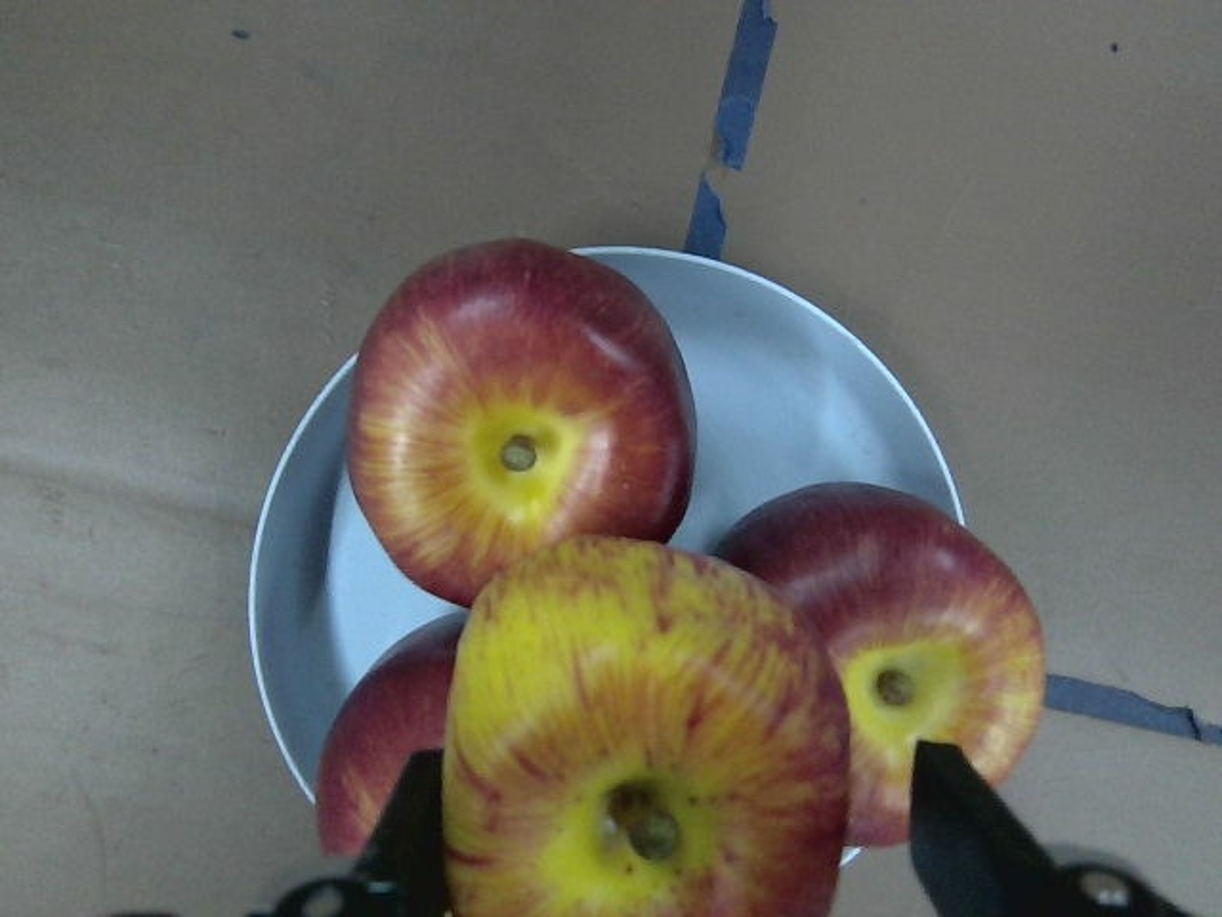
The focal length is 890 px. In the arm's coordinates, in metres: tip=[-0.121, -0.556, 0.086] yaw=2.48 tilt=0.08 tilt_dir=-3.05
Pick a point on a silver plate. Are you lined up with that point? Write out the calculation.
Silver plate: pixel (799, 409)
Spot straight below the gripper: (680, 780)
Error right in the picture ≈ 0.042 m
Error up in the picture ≈ 0.066 m
Picture right, in the arm's axes = (cos(yaw), sin(yaw)) = (cos(2.48), sin(2.48)) = (-0.789, 0.614)
Picture up, in the arm's axes = (-sin(yaw), cos(yaw)) = (-0.614, -0.789)
Move = error right * picture right + error up * picture up = 0.042 * (-0.789, 0.614) + 0.066 * (-0.614, -0.789) = (-0.074, -0.026) m
New position = tip + move = (-0.121, -0.556) + (-0.074, -0.026) = (-0.195, -0.582) m
Distance to move = sqrt((-0.074)^2 + (-0.026)^2) = 0.078 m
Lined up (within 0.02 m)? 0.078 >= 0.02, so no
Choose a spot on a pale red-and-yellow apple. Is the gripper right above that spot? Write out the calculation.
Pale red-and-yellow apple: pixel (646, 759)
Spot straight below the gripper: (680, 780)
Error right in the picture ≈ -0.010 m
Error up in the picture ≈ 0.020 m
Picture right, in the arm's axes = (cos(yaw), sin(yaw)) = (cos(2.48), sin(2.48)) = (-0.789, 0.614)
Picture up, in the arm's axes = (-sin(yaw), cos(yaw)) = (-0.614, -0.789)
Move = error right * picture right + error up * picture up = -0.010 * (-0.789, 0.614) + 0.020 * (-0.614, -0.789) = (-0.004, -0.022) m
New position = tip + move = (-0.121, -0.556) + (-0.004, -0.022) = (-0.125, -0.578) m
Distance to move = sqrt((-0.004)^2 + (-0.022)^2) = 0.022 m
Lined up (within 0.02 m)? 0.022 >= 0.02, so no
